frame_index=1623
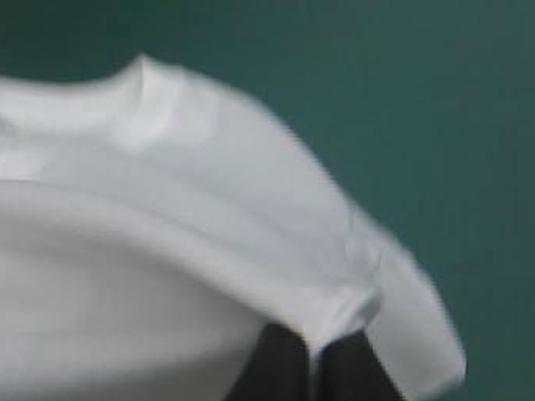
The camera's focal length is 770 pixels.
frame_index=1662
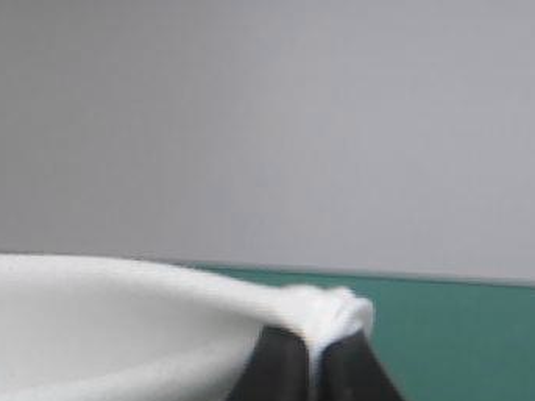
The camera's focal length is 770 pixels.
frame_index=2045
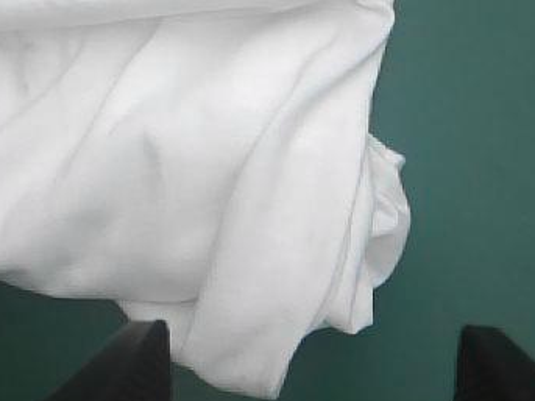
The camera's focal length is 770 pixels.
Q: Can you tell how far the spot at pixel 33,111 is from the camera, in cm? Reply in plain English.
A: Maybe 26 centimeters.
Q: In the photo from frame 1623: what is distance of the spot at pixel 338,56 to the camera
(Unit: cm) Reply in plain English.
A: 44 centimeters from the camera.
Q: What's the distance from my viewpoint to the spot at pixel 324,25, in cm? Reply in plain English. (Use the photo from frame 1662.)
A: The spot at pixel 324,25 sits about 70 centimeters away.
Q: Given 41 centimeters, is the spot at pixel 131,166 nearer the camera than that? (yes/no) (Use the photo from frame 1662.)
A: No.
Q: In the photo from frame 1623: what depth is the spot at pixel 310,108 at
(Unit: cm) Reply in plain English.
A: About 43 centimeters from the camera.
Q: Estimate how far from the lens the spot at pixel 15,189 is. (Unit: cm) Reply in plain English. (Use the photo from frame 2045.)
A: 26 centimeters, roughly.
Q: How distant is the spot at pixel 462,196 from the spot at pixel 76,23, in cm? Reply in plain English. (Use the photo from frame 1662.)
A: They're about 39 centimeters apart.
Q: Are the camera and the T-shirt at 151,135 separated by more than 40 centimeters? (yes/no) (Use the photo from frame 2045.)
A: No.
